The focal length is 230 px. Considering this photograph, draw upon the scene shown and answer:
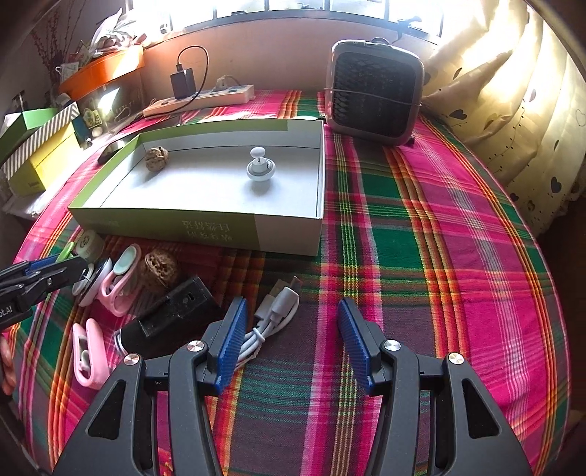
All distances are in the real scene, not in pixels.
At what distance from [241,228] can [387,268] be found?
98mm

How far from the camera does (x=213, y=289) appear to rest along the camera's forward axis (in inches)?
5.25

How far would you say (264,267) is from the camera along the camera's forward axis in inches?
5.64

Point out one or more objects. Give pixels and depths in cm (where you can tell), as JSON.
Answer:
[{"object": "coiled white USB cable", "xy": [271, 319]}, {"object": "small desk fan", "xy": [374, 95], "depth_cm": 20.1}]

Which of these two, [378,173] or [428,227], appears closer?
[428,227]

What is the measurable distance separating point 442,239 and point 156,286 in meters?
0.213

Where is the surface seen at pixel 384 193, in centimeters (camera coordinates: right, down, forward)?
(8.6, -4.9, 19.2)

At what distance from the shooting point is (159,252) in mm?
123

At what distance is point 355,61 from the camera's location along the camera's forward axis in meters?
0.181

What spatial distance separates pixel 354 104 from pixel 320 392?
0.909 feet

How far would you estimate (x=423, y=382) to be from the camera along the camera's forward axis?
0.061 m

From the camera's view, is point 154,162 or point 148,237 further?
point 154,162

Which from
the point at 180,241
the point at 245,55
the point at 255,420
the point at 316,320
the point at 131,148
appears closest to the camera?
the point at 255,420

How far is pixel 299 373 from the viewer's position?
10.4 centimetres

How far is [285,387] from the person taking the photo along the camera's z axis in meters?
0.099

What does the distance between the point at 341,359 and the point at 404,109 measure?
0.256 metres

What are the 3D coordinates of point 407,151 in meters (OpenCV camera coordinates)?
(0.152, -0.124, 0.251)

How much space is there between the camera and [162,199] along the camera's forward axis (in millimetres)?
186
